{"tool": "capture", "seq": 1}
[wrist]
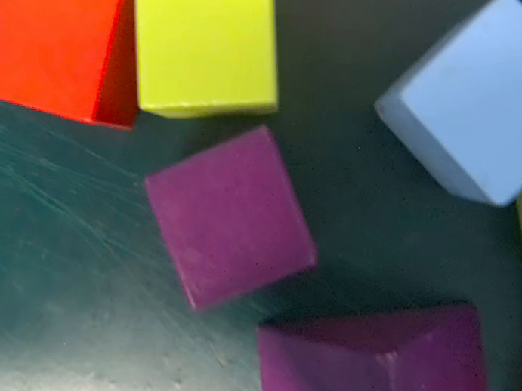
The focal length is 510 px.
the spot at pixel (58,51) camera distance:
106 millimeters
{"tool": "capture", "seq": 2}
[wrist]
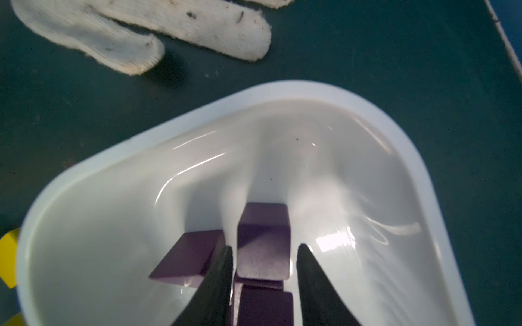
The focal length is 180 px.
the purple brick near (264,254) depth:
99 millimeters
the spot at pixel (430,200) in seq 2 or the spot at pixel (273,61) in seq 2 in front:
the spot at pixel (430,200) in seq 2
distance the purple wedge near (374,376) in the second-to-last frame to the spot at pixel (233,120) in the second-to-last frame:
67 millimeters
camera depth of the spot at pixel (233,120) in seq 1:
135 millimeters
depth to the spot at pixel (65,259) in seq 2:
84 millimeters
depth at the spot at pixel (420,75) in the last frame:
117 millimeters
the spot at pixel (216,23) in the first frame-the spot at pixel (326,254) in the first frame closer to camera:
the spot at pixel (216,23) in the first frame
